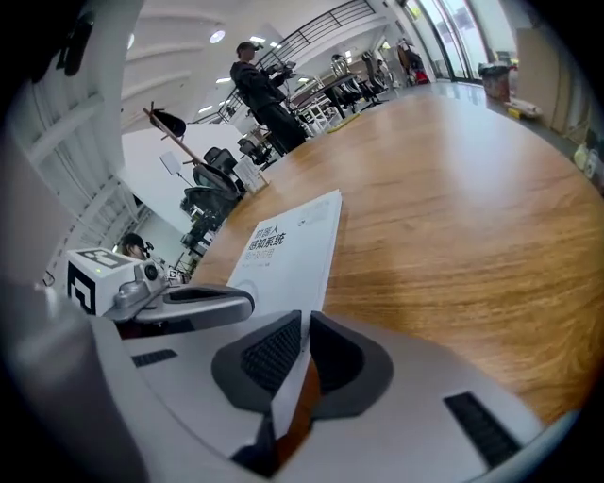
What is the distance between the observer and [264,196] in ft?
1.478

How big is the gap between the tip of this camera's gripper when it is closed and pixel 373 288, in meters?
0.062

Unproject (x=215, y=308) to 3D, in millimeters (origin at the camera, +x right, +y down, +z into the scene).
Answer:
(-75, 56, 102)

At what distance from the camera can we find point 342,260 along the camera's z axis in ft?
0.439

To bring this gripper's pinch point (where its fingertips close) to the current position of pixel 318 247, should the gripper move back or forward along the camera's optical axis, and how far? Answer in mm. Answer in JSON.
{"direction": "forward", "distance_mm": 49}

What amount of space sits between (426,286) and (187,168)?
13.667ft

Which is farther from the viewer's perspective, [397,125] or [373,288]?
[397,125]

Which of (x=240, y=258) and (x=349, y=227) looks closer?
(x=349, y=227)

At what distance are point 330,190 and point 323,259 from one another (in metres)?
0.136

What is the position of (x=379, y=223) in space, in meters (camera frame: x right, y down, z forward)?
(0.074, -0.019, 0.133)

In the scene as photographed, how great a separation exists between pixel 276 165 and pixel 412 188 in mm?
741

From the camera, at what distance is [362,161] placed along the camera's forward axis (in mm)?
222

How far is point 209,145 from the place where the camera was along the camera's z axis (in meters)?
3.052

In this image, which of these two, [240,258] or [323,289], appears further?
[240,258]

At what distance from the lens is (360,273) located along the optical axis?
0.380 ft

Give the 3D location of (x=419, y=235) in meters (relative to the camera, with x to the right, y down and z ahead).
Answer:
(0.095, -0.006, 0.101)

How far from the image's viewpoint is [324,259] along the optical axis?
14.1cm

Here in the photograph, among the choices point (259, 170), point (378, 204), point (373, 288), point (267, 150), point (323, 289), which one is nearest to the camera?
point (373, 288)

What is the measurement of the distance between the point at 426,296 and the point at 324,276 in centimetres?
8.4

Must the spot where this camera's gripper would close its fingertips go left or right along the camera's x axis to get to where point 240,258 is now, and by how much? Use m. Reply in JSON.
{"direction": "left", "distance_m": 0.118}

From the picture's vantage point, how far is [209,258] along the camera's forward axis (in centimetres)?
46.0

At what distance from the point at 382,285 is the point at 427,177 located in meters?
0.135

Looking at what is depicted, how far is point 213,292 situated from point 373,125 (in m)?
0.505

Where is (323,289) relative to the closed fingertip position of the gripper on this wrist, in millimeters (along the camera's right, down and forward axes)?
(23, -11, 18)

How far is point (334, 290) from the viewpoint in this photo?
120 mm

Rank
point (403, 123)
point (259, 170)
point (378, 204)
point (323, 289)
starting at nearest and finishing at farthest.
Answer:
point (323, 289)
point (378, 204)
point (403, 123)
point (259, 170)

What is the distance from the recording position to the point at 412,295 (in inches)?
3.21
